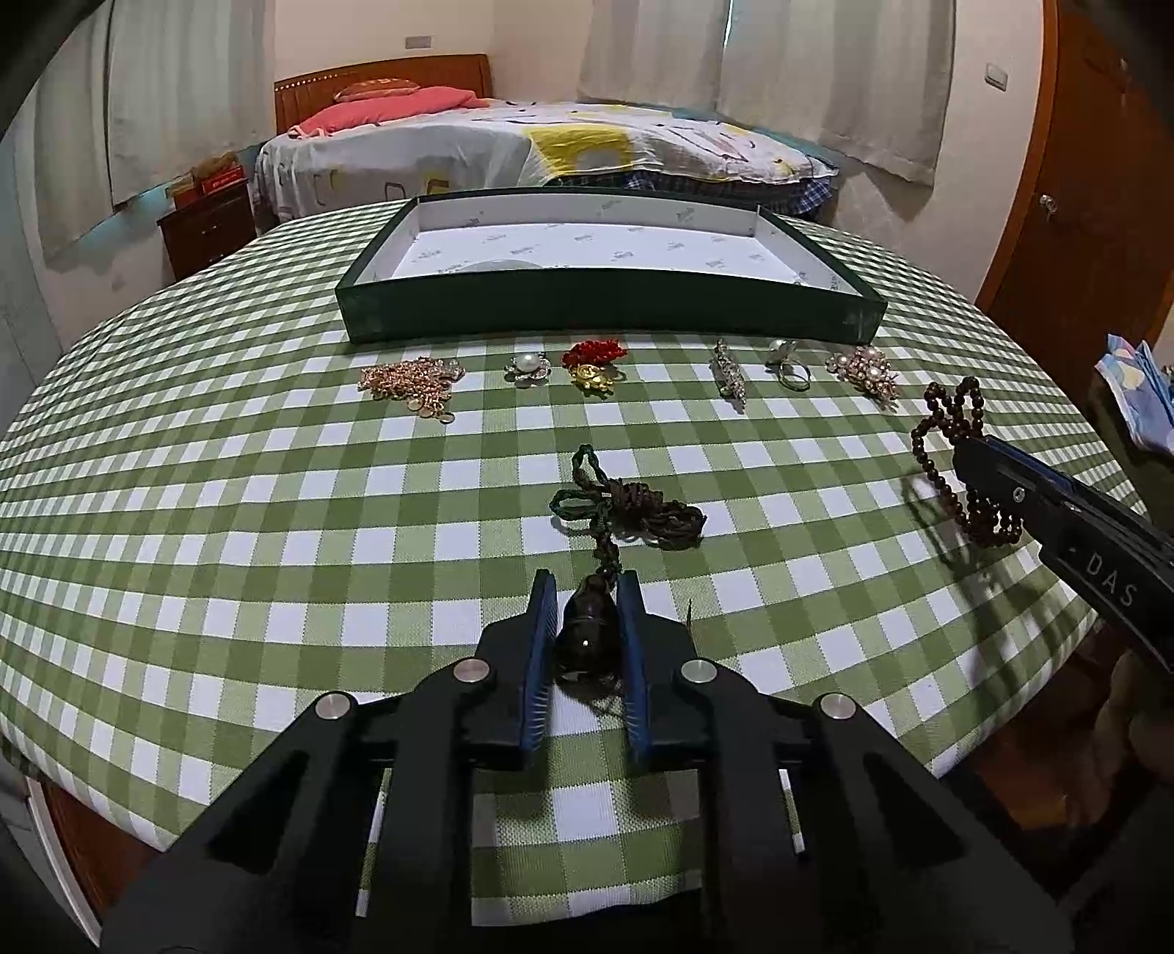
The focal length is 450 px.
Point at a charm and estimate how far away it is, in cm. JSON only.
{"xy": [532, 369], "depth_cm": 20.0}
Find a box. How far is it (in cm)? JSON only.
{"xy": [523, 243], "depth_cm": 32.4}
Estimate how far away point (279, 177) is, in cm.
122.9
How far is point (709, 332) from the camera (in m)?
0.243
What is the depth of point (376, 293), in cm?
19.7
